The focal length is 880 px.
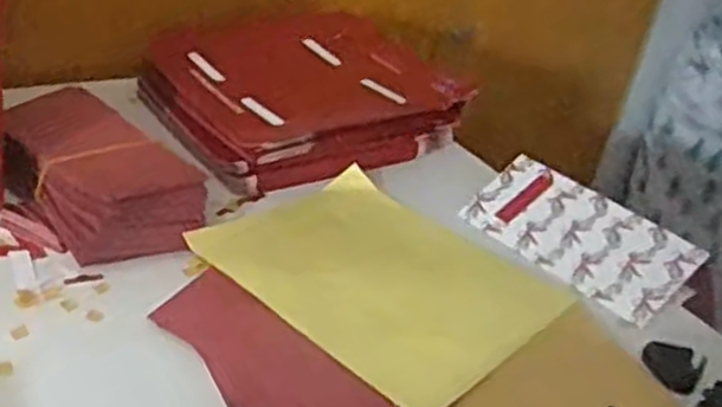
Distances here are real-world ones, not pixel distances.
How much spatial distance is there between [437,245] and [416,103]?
0.16 metres

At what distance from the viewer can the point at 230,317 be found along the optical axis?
596mm

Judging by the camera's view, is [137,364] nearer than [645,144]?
Yes

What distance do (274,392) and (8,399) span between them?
0.16 metres

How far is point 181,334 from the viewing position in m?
0.58

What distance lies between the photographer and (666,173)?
155.3 cm

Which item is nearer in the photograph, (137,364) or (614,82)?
(137,364)

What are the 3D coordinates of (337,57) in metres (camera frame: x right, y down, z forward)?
(-0.025, -0.149, 0.900)

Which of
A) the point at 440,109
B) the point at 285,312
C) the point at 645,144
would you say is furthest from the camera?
the point at 645,144

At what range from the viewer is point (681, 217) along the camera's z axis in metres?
1.56

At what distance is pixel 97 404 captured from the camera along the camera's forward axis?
52.7cm

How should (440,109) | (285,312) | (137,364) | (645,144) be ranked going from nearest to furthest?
(137,364) → (285,312) → (440,109) → (645,144)

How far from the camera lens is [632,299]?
718mm

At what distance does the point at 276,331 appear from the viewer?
1.945 feet

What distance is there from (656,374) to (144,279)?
1.202 ft

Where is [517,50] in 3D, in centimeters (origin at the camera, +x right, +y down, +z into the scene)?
(26.3, -26.5, 156.8)

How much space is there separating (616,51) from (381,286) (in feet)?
3.33

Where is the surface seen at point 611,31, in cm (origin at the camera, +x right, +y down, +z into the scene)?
(40.9, -28.9, 154.6)

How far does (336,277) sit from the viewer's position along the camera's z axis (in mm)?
662

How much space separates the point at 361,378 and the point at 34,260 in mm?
249

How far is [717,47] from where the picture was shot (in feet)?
4.93

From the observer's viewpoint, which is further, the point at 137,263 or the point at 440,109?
the point at 440,109

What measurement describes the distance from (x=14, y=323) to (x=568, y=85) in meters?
1.20
